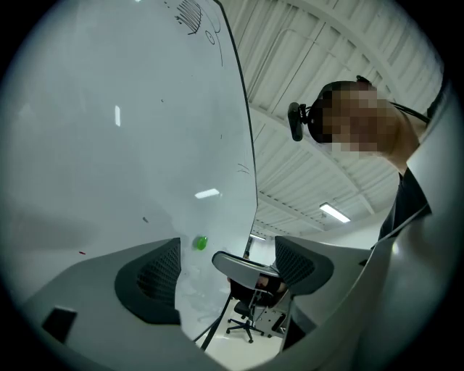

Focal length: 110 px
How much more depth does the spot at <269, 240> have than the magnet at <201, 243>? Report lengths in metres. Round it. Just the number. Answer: 4.5
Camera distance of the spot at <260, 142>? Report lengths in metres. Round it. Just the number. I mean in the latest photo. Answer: 1.8
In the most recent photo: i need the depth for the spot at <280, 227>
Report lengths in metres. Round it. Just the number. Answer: 4.1
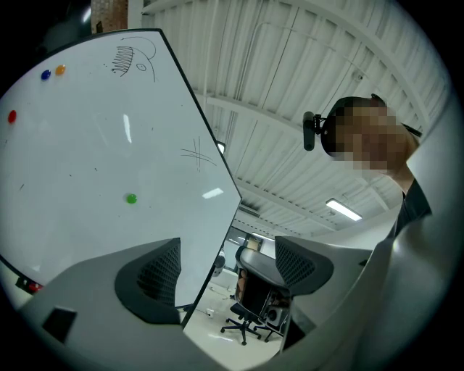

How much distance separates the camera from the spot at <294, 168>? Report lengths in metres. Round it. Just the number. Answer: 2.0
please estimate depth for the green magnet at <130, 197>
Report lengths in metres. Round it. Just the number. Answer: 0.3
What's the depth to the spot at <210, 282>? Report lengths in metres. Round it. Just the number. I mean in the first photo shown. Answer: 0.3
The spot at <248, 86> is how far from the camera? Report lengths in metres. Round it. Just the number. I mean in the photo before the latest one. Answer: 1.2
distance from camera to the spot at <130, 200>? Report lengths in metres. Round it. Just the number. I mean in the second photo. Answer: 0.3
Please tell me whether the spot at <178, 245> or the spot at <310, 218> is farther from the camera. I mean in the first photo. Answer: spot at <310, 218>
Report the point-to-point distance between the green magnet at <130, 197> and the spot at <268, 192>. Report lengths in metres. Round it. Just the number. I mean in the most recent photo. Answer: 2.9
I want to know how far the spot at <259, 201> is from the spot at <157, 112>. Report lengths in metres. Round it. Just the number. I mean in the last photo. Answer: 3.1
